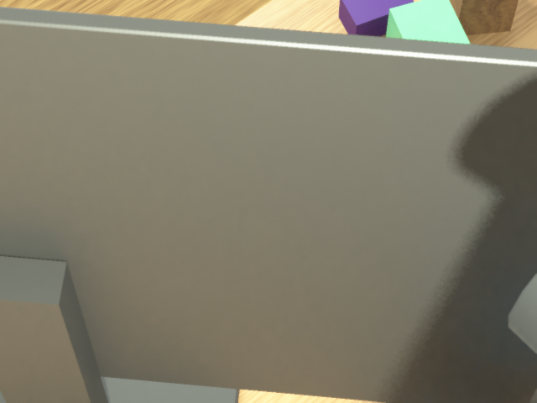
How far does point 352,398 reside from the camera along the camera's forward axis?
2.833ft

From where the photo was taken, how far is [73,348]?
76.4 centimetres

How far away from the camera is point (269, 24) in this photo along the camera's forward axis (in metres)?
1.138

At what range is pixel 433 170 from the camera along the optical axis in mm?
605

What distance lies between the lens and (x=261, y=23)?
1138mm

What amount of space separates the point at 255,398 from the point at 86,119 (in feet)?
1.412

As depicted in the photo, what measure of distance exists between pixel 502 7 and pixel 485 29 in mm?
31

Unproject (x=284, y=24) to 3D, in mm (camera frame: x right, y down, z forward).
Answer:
(14, -147, 1138)

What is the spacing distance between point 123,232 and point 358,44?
0.673ft

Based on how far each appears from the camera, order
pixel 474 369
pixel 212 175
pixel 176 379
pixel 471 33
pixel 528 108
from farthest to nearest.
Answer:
pixel 471 33 → pixel 176 379 → pixel 474 369 → pixel 212 175 → pixel 528 108

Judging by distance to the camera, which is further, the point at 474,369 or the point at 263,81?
the point at 474,369

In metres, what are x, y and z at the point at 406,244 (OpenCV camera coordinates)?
(0.068, 0.021, 0.670)

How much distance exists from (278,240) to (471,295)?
11.1cm

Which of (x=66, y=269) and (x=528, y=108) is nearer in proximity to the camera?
(x=528, y=108)

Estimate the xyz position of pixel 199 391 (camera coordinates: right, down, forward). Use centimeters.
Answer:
(-4.9, 13.5, 97.3)

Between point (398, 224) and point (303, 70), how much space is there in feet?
0.438

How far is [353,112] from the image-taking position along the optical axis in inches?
22.43

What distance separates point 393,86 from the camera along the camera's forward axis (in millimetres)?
550

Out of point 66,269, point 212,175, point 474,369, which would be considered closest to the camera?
point 212,175

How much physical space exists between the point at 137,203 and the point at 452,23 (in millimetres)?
480

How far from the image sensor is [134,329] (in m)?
0.799

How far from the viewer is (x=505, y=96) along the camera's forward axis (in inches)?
21.59

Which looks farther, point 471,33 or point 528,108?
point 471,33
